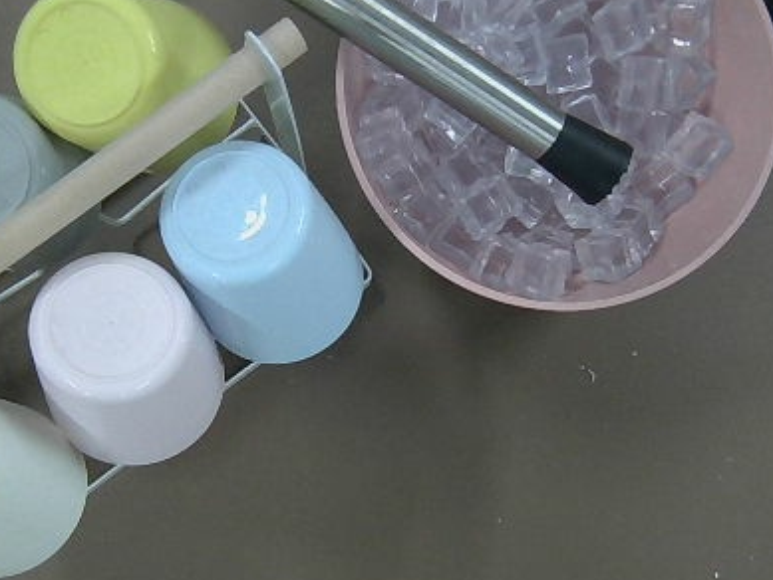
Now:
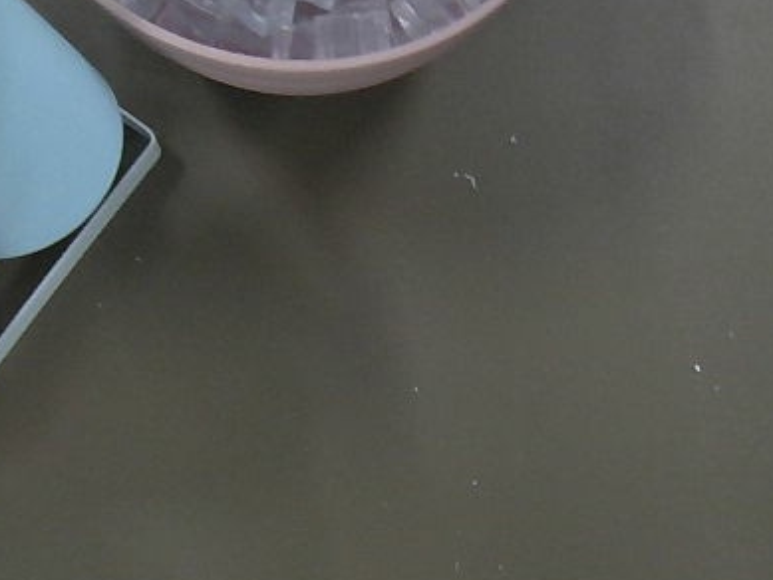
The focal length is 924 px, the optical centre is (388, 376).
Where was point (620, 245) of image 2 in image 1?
[690, 459]
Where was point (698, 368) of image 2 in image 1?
[717, 575]
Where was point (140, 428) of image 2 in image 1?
[291, 481]
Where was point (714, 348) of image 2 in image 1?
[736, 561]
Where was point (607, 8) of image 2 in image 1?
[741, 274]
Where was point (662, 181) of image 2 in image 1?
[739, 421]
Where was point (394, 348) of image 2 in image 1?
[493, 482]
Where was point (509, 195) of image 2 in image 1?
[618, 395]
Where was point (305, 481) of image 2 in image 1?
[396, 559]
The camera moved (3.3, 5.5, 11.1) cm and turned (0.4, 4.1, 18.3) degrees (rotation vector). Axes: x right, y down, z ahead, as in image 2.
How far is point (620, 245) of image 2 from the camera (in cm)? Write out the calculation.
Match in image 1: (690, 459)
Lens distortion: small
Without the rotation = (690, 459) rotated by (-0.4, -4.1, -18.3) degrees = (631, 377)
Disparity in y = 377 - 245 = 132 px
Pixels from centre = 377 - 376 = 1 px
Depth = (focal length * move down - pixels from centre * move ahead) / disparity = (924 * 5.5 - 1 * 11.1) / 132 = (5082 - 11.1) / 132 = 5070.9 / 132 = 38.4 cm
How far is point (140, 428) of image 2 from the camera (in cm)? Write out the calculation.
Match in image 1: (291, 481)
Lens distortion: small
Without the rotation = (291, 481) rotated by (-0.4, -4.1, -18.3) degrees = (264, 524)
Disparity in x = 264 - 140 = 124 px
Pixels from centre = 264 - 388 = -124 px
Depth = (focal length * move right - pixels from centre * move ahead) / disparity = (924 * 3.3 - (-124) * 11.1) / 124 = (3049.2 - (-1376.4)) / 124 = 4425.6 / 124 = 35.7 cm
